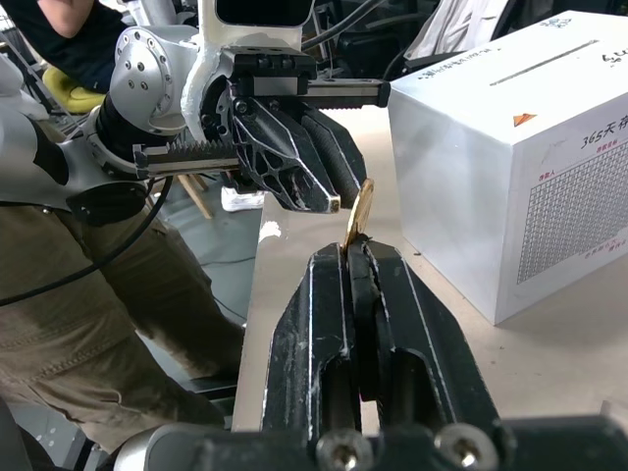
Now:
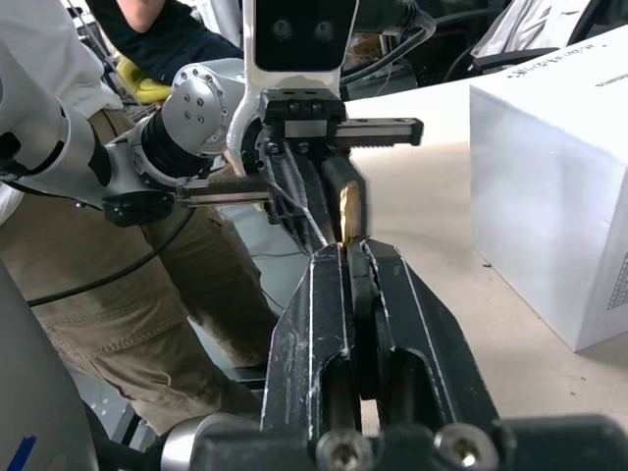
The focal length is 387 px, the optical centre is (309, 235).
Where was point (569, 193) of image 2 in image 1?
[474, 181]
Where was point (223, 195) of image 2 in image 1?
moved
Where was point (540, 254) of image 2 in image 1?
[458, 239]
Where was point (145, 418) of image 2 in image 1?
[98, 442]
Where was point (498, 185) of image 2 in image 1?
[419, 178]
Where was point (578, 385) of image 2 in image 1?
[497, 354]
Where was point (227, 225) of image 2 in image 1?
[172, 234]
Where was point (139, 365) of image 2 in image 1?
[86, 385]
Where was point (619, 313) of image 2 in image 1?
[527, 286]
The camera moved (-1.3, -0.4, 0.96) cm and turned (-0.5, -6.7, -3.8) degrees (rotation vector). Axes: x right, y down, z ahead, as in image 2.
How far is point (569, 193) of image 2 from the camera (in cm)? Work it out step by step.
Same point in image 1: (474, 181)
Lens distortion: small
With the camera's turn undone = (474, 181) rotated by (0.5, 6.7, 3.8) degrees = (534, 187)
Parallax in x = 534 - 569 = -35 px
Pixels from centre = 534 - 309 = 225 px
Depth = (focal length * move right - pixels from centre * move ahead) / parallax = (387 * (-1.3) - 225 * 0.96) / (-35) = (-503.1 - 216) / (-35) = -719.1 / (-35) = 20.5 cm
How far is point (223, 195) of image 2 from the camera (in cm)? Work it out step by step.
Same point in image 1: it moved, so can't triangulate
Estimated depth ≈ 17.7 cm
